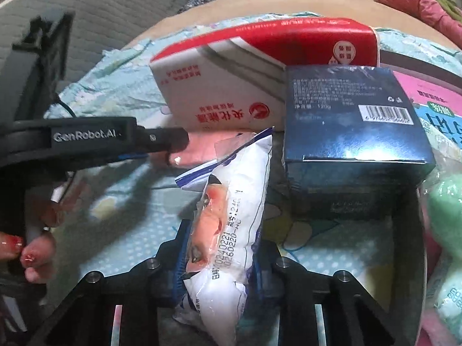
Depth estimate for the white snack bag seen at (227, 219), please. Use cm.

approx. 8.0 centimetres

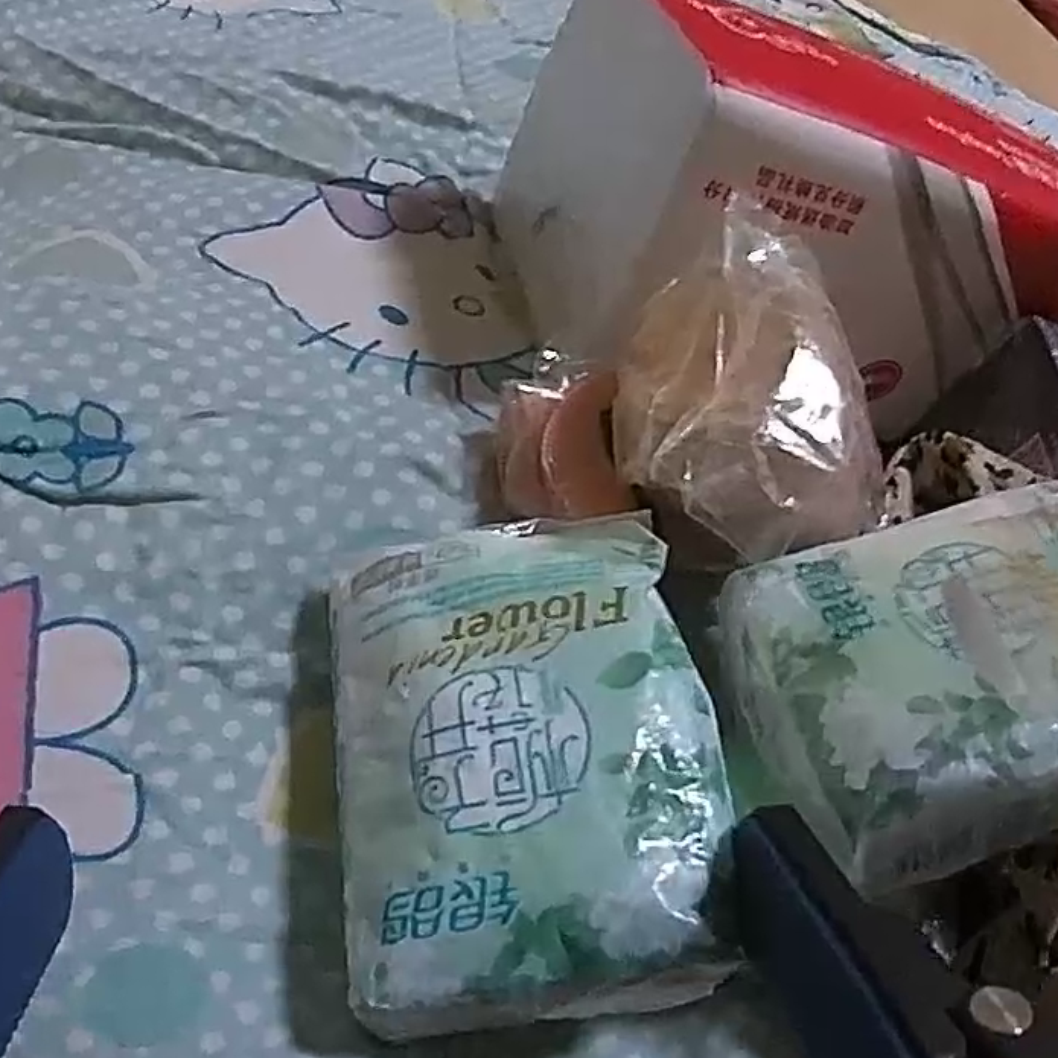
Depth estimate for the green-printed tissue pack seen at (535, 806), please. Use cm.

approx. 11.9 centimetres

